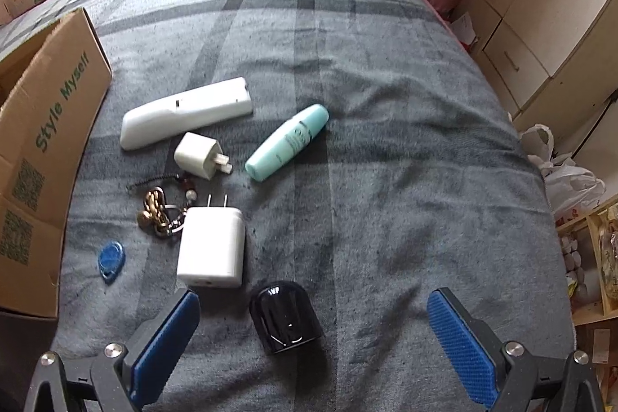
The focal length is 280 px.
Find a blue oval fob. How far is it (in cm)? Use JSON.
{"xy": [112, 256], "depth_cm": 17.1}
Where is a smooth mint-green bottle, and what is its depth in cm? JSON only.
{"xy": [297, 130], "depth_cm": 21.3}
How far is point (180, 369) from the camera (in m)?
0.144
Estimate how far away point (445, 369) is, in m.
0.155
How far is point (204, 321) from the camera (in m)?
0.161
